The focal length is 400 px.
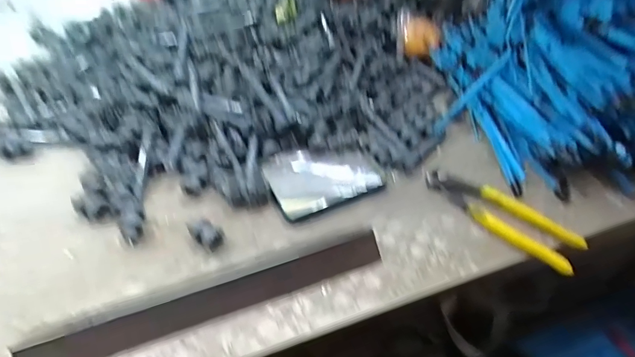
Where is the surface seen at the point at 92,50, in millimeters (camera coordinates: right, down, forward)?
(-333, -188, 585)

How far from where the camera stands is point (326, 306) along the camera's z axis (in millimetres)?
360

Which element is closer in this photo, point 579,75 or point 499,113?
point 579,75

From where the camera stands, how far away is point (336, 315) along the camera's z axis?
357 millimetres

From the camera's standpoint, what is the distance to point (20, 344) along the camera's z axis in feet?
1.04

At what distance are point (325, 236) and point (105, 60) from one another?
403mm

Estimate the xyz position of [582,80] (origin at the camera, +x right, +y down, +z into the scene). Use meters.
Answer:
(0.290, -0.107, 0.433)

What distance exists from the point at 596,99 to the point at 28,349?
1.905 ft

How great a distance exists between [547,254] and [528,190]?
0.406 feet

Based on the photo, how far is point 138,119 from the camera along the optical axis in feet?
1.53

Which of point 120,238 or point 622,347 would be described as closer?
point 120,238

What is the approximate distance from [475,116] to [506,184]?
0.11 m

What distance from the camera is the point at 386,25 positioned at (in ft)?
2.06

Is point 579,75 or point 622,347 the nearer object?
point 579,75

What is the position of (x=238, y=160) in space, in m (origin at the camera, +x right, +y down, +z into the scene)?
(-0.093, -0.021, 0.461)

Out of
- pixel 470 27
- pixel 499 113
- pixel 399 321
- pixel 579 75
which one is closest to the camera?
pixel 579 75

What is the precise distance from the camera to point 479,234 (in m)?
0.41

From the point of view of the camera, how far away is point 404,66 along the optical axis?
1.900 feet

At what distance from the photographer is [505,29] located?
1.771 ft

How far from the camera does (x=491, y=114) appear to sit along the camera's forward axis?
510 mm

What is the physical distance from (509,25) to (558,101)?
139mm

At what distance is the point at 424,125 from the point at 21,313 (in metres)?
0.47

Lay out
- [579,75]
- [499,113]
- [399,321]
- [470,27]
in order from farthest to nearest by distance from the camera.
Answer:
[399,321], [470,27], [499,113], [579,75]
